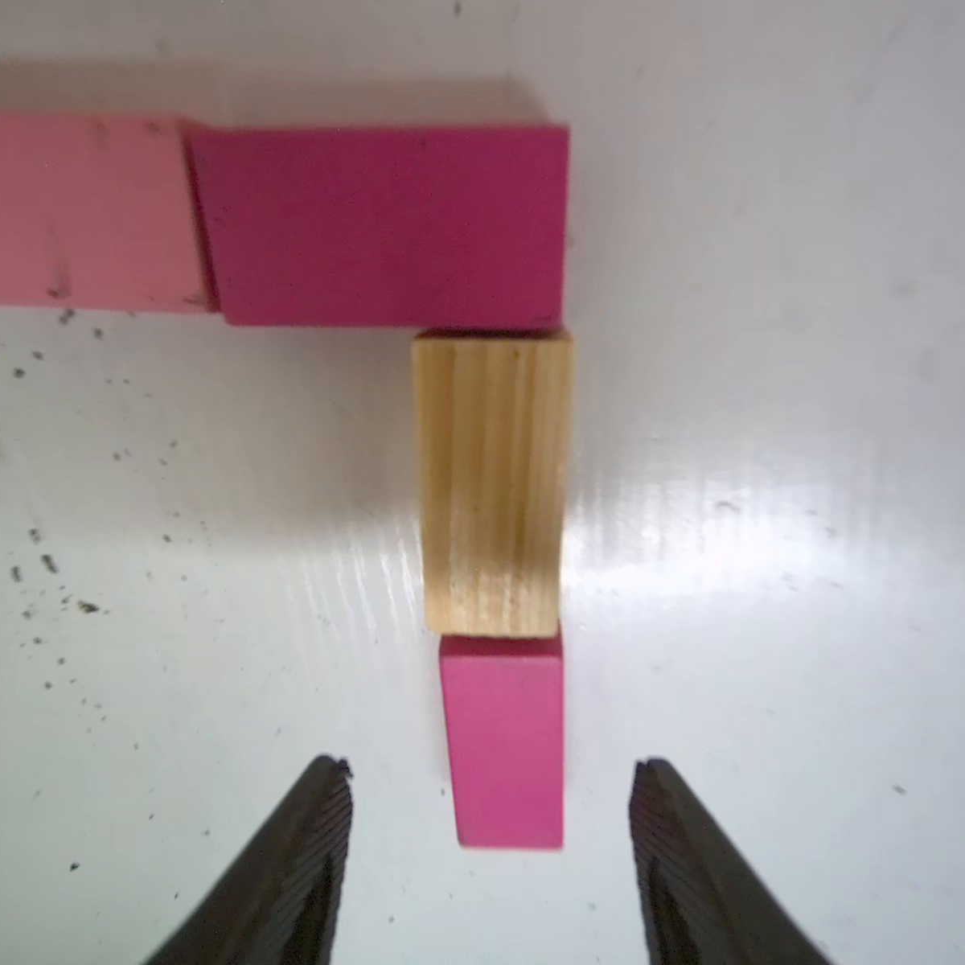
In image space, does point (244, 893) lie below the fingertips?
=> yes
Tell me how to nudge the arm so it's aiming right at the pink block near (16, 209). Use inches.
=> left by 3.1 inches / up by 3.4 inches
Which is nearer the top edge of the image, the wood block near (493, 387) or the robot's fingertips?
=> the wood block near (493, 387)
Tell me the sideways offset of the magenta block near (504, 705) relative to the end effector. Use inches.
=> right by 0.1 inches
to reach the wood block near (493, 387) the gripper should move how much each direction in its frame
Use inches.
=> left by 0.0 inches / up by 2.3 inches / forward by 1.3 inches
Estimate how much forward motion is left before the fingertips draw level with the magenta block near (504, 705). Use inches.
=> 1.1 inches
